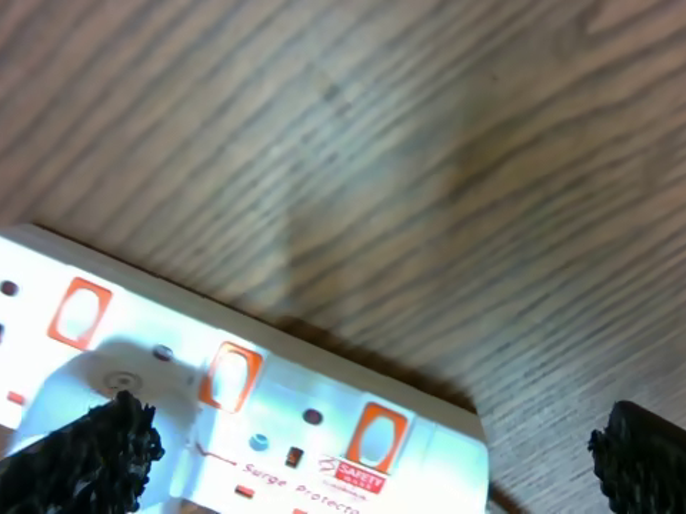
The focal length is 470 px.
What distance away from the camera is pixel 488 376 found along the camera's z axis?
0.172 metres

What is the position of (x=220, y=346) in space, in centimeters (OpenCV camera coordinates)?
(-4.0, 3.0, 15.8)

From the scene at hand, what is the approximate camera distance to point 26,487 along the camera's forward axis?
0.067m

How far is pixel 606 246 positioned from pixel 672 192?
0.028 meters

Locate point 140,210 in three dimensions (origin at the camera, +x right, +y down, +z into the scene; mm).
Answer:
(-73, -17, 175)

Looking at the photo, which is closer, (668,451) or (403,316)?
(668,451)

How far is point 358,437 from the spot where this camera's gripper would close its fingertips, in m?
0.068

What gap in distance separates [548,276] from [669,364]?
0.058m

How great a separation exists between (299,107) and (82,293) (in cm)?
9.4

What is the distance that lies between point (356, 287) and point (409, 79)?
0.074m

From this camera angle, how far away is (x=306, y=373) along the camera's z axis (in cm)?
15.7

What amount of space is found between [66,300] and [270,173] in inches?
3.09

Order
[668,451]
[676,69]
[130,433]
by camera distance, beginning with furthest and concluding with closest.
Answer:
[676,69]
[130,433]
[668,451]

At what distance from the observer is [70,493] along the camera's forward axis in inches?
2.97

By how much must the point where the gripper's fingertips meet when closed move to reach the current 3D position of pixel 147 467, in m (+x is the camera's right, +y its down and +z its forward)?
(-0.048, 0.009, 0.003)

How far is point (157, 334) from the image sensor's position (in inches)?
6.25

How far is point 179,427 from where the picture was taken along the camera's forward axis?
139 millimetres

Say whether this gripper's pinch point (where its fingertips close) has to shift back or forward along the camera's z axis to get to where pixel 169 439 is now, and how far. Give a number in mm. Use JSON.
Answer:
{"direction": "forward", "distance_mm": 40}

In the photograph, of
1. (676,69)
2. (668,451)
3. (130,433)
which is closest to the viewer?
(668,451)

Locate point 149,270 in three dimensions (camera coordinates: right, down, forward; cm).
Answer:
(-7.2, 0.5, 18.0)

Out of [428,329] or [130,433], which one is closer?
[130,433]

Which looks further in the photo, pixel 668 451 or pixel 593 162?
pixel 593 162

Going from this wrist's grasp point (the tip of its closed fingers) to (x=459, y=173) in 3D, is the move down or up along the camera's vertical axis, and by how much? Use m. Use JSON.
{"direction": "up", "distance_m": 0.063}

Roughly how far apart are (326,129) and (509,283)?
0.084 m

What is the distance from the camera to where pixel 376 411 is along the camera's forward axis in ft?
0.516

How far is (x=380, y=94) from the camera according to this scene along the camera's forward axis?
15.4 centimetres

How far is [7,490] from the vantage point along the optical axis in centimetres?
6.5
